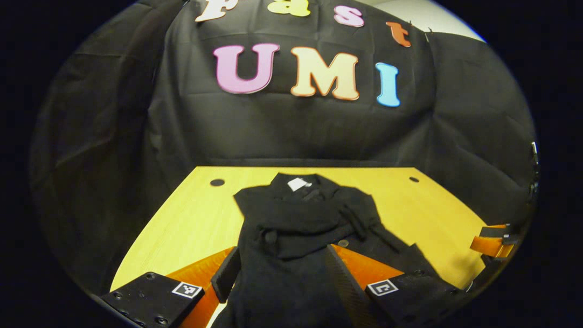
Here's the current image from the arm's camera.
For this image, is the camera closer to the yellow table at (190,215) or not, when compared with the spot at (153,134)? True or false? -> True.
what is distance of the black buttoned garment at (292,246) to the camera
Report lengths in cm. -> Around 28.0 cm.
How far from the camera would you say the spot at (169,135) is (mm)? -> Around 706 mm.
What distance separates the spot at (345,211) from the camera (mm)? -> Around 342 mm.
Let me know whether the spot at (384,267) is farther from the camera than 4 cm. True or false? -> True.
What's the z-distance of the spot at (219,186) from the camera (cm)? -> Around 49.6 cm.
